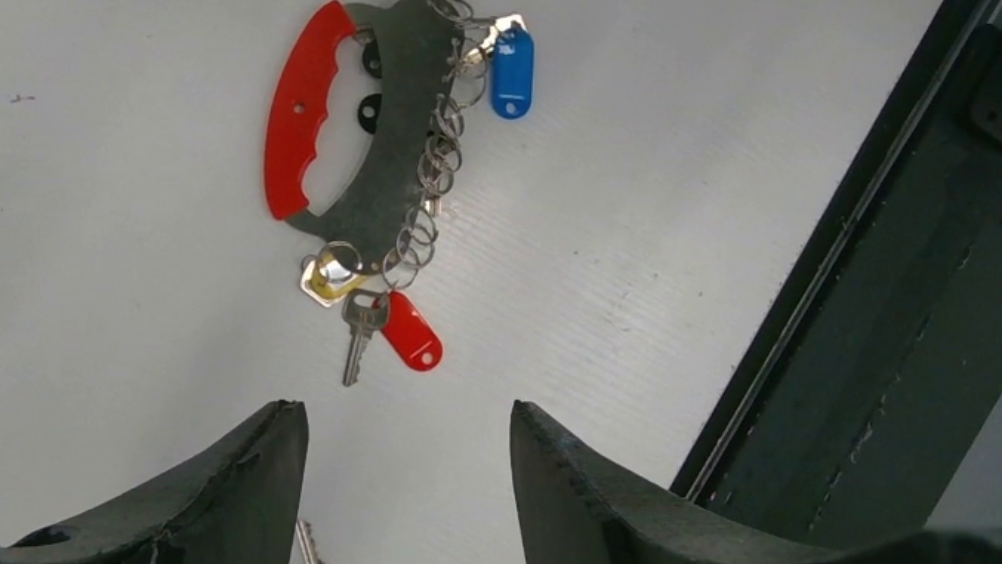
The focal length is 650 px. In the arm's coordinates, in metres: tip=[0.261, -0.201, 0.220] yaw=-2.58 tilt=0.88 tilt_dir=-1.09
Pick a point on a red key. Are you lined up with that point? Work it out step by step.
Red key: at (410, 335)
Spot straight below the gripper: (372, 369)
Error right in the image ≈ 0.020 m
Error up in the image ≈ 0.019 m
Image right, in the arm's axes = (cos(yaw), sin(yaw)) = (cos(-2.58), sin(-2.58)) = (-0.846, -0.533)
Image up, in the arm's axes = (-sin(yaw), cos(yaw)) = (0.533, -0.846)
Move = error right × image right + error up × image up = 0.020 × (-0.846, -0.533) + 0.019 × (0.533, -0.846) = (-0.007, -0.027) m
New position = tip + move = (0.261, -0.201) + (-0.007, -0.027) = (0.254, -0.228) m
Length of the move = √((-0.007)² + (-0.027)²) = 0.028 m
Lined up (within 0.02 m)? 0.028 ≥ 0.02, so no
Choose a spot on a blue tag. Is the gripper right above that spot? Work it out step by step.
Blue tag: at (515, 43)
Spot straight below the gripper: (372, 369)
Error right in the image ≈ 0.076 m
Error up in the image ≈ 0.179 m
Image right, in the arm's axes = (cos(yaw), sin(yaw)) = (cos(-2.58), sin(-2.58)) = (-0.846, -0.533)
Image up, in the arm's axes = (-sin(yaw), cos(yaw)) = (0.533, -0.846)
Move = error right × image right + error up × image up = 0.076 × (-0.846, -0.533) + 0.179 × (0.533, -0.846) = (0.031, -0.192) m
New position = tip + move = (0.261, -0.201) + (0.031, -0.192) = (0.292, -0.393) m
Length of the move = √(0.031² + (-0.192)²) = 0.194 m
Lined up (within 0.02 m)? 0.194 ≥ 0.02, so no
